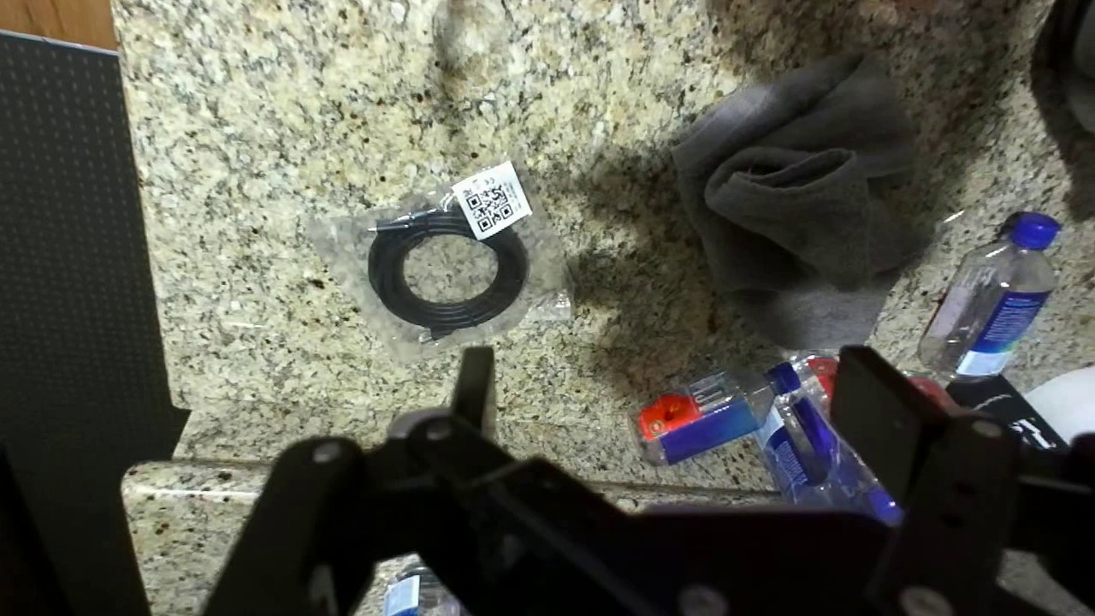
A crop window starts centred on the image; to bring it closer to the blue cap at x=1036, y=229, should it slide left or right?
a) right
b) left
a
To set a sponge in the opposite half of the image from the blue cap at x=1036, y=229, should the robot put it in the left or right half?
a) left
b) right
a
